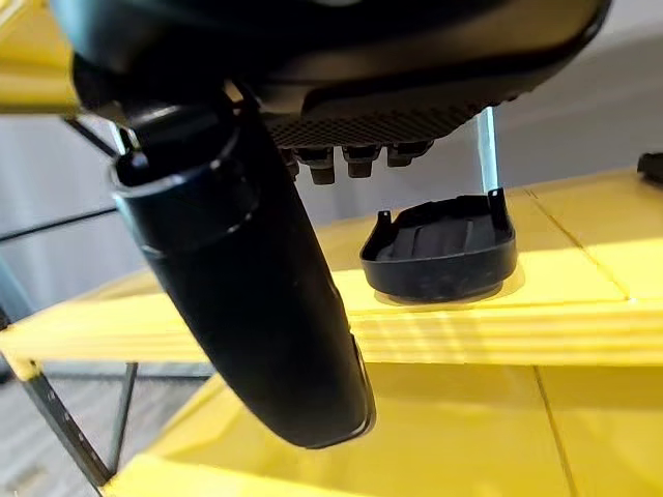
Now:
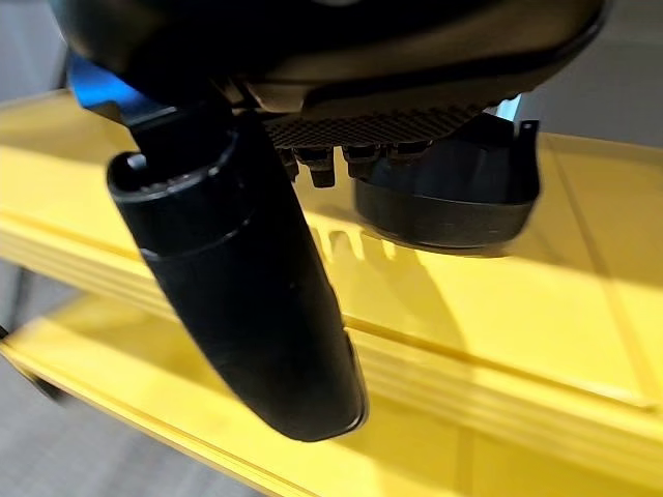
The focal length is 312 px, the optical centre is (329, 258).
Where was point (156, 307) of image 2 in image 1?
hidden
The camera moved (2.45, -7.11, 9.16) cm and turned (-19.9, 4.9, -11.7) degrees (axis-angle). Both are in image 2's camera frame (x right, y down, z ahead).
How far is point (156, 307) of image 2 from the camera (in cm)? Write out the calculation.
Same point in image 1: hidden, so can't triangulate
Estimated depth: about 19.3 cm
